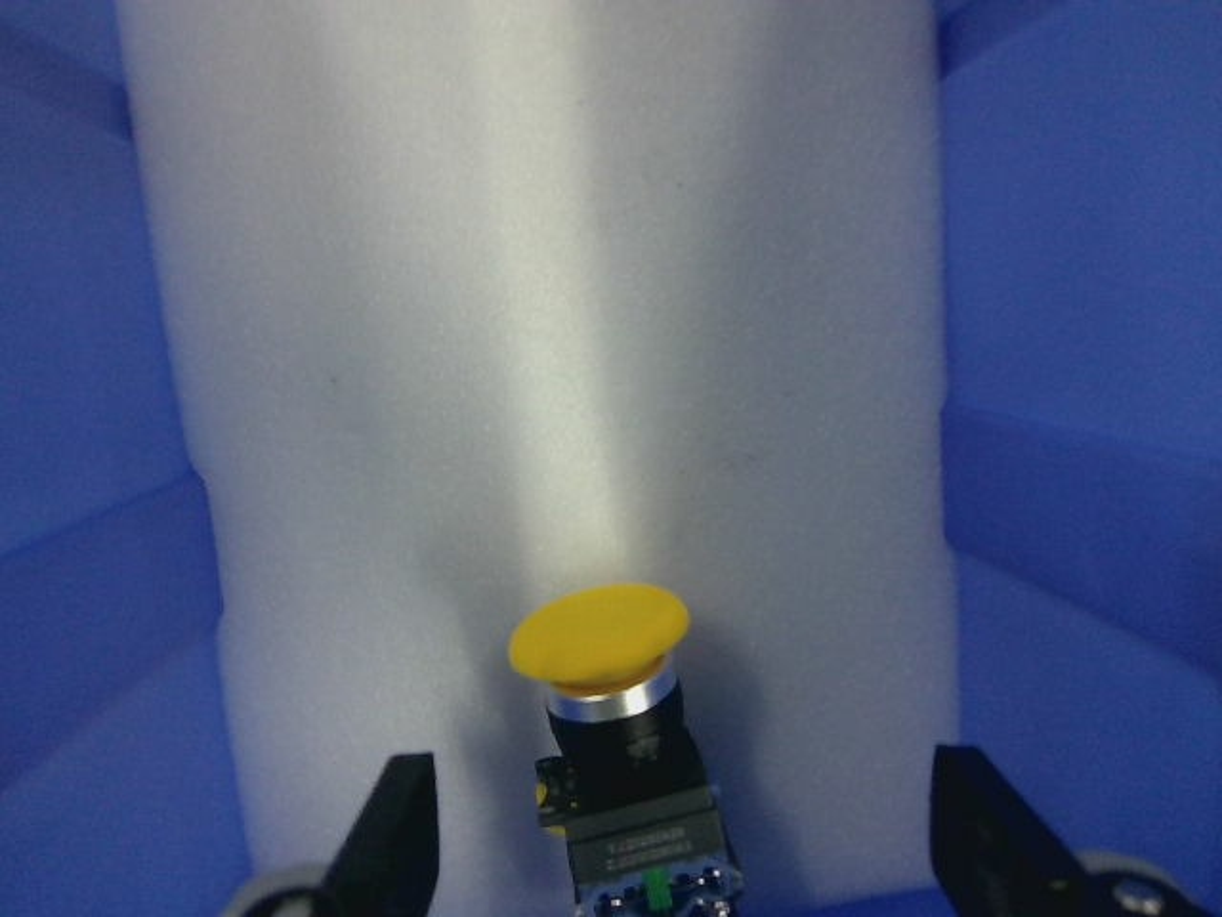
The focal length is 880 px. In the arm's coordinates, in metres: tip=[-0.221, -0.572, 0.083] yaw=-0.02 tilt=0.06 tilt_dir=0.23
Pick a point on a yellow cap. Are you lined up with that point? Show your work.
Yellow cap: pixel (596, 640)
Where the gripper would land: (666, 730)
Offset right in the image ≈ -0.014 m
Offset up in the image ≈ 0.019 m
Image right, in the arm's axes = (cos(yaw), sin(yaw)) = (cos(-0.02), sin(-0.02)) = (1.000, -0.020)
Image up, in the arm's axes = (-sin(yaw), cos(yaw)) = (0.020, 1.000)
Move = offset right · image right + offset up · image up = -0.014 · (1.000, -0.020) + 0.019 · (0.020, 1.000) = (-0.014, 0.019) m
New position = tip + move = (-0.221, -0.572) + (-0.014, 0.019) = (-0.235, -0.553) m
Length of the move = √((-0.014)² + 0.019²) = 0.024 m
Lined up (within 0.02 m)? 0.024 ≥ 0.02, so no
